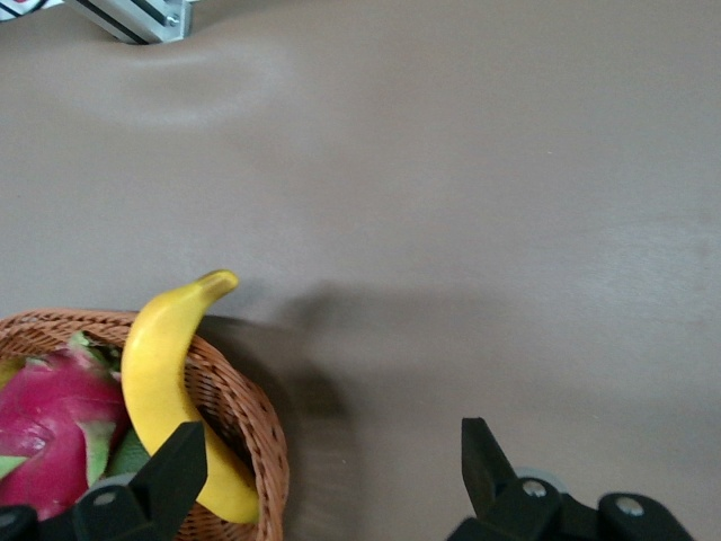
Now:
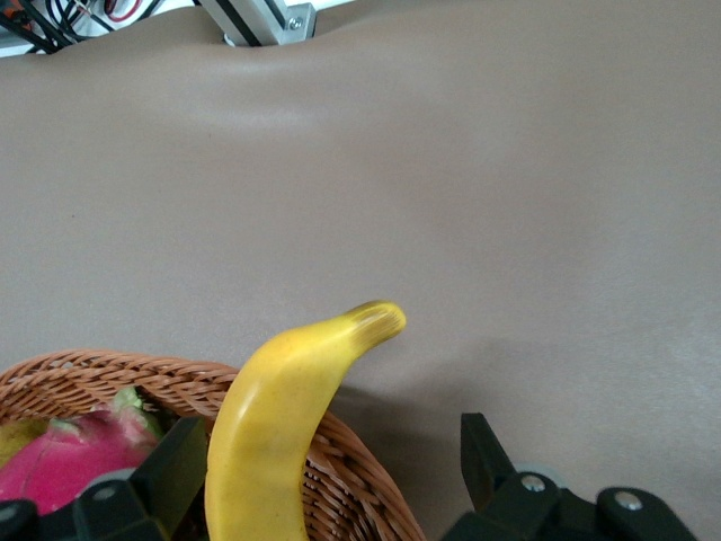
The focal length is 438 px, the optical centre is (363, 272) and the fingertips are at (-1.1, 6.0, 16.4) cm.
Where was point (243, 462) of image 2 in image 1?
[139, 378]
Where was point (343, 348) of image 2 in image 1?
[194, 303]
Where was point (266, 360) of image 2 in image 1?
[145, 314]
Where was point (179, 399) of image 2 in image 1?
[115, 337]
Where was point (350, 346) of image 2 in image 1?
[200, 301]
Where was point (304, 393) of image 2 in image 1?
[172, 332]
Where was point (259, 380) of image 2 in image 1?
[143, 327]
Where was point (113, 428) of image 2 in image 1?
[70, 360]
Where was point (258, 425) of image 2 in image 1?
[145, 354]
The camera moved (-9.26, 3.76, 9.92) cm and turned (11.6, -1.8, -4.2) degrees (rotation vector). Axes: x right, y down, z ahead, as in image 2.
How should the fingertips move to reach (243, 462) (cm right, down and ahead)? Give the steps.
Same point in image 1: (139, 378)
Lens distortion: small
Corrected for the turn = (139, 378) rotated by (-11.6, 1.8, 4.2) degrees = (131, 458)
Parallax in x = 131 − 243 = -112 px
Pixels from centre = 131 − 363 = -232 px
Depth = (focal length × move right − pixels from centre × move ahead) ÷ parallax = (438 × (-9.26) − (-232) × 9.92) ÷ (-112) = (-4055.88 − (-2301.44)) ÷ (-112) = -1754.44 ÷ (-112) = 15.7 cm
Right of the camera = (x − centre x) × depth ÷ focal length = (243 − 363) × 15.7 ÷ 438 = -4.3 cm
Down from the camera = (y − centre y) × depth ÷ focal length = (462 − 272) × 15.7 ÷ 438 = 6.8 cm
Offset = (right, down, depth) − fingertips = (-4.3, 6.8, 15.7) − (-1.1, 6.0, 16.4) = (-3.2, 0.8, -0.7) cm
Between the fingers? maybe
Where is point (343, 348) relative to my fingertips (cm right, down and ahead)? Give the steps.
Same point in image 1: (194, 303)
Lens distortion: small
Corrected for the turn = (194, 303) rotated by (-11.6, 1.8, 4.2) degrees = (199, 381)
Parallax in x = 199 − 343 = -144 px
Pixels from centre = 199 − 363 = -164 px
Depth = (focal length × move right − pixels from centre × move ahead) ÷ parallax = (438 × (-9.26) − (-164) × 9.92) ÷ (-144) = (-4055.88 − (-1626.88)) ÷ (-144) = -2429 ÷ (-144) = 16.9 cm
Right of the camera = (x − centre x) × depth ÷ focal length = (343 − 363) × 16.9 ÷ 438 = -0.8 cm
Down from the camera = (y − centre y) × depth ÷ focal length = (348 − 272) × 16.9 ÷ 438 = 2.9 cm
Offset = (right, down, depth) − fingertips = (-0.8, 2.9, 16.9) − (-1.1, 6.0, 16.4) = (0.3, -3.1, 0.5) cm
Between the fingers? no
